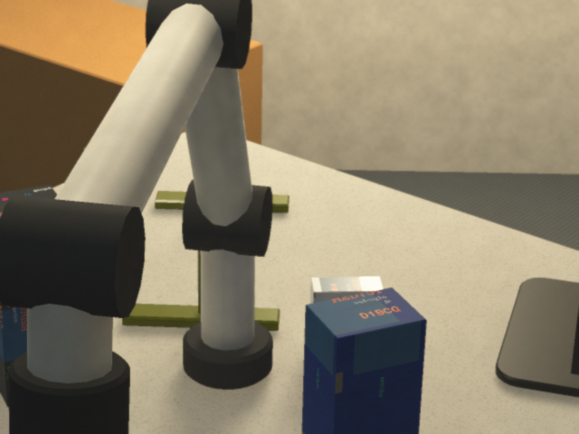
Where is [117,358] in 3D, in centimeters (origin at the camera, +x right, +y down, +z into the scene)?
(-10.6, 8.7, 89.4)

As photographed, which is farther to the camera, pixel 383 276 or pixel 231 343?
pixel 383 276

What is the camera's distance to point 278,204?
1738 millimetres

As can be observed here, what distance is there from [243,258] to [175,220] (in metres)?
0.38

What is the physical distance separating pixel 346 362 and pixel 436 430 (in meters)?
0.18

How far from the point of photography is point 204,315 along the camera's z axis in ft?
4.54

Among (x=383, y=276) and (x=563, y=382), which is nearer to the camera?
(x=563, y=382)

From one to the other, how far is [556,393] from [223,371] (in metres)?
0.32

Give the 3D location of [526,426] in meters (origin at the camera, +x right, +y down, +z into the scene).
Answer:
(0.218, 0.193, 1.342)

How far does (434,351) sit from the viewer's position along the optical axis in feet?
4.79

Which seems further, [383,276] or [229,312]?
[383,276]

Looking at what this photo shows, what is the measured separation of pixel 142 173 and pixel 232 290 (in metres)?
0.45

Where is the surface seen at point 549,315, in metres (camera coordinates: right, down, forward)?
(0.269, 0.102, 1.511)

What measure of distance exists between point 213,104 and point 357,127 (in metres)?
2.95

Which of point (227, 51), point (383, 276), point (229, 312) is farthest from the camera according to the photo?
point (383, 276)

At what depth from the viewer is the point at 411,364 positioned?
4.002 ft

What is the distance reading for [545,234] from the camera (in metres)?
3.83

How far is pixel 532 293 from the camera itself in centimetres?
155.3

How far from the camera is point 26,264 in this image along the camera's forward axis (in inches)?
32.65

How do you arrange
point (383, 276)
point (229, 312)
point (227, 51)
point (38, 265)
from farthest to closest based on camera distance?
point (383, 276) → point (229, 312) → point (227, 51) → point (38, 265)

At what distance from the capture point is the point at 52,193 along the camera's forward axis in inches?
52.49

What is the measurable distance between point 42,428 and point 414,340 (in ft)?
1.42

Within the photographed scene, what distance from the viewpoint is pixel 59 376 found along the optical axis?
85.6cm
